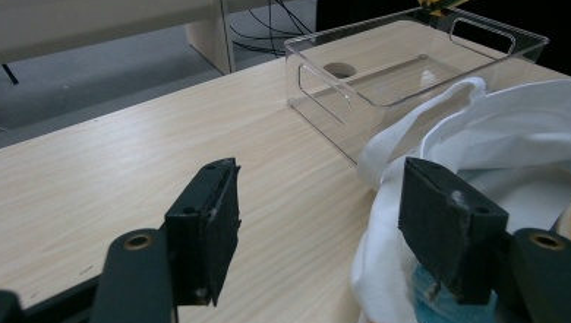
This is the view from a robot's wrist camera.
Q: Using depth, how far is the point at (82, 221) from the point at (147, 16) (mm)?
A: 1322 mm
Q: Find the distance between the point at (312, 195) and the point at (240, 78). [mm]
A: 232 mm
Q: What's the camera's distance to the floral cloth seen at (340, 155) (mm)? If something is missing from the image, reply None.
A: None
Q: Give a pixel on the tote bag, and its distance along the optical axis in mm. If something is missing from the image, reply None.
A: (495, 143), 251 mm
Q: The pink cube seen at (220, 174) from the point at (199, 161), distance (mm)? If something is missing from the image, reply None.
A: None
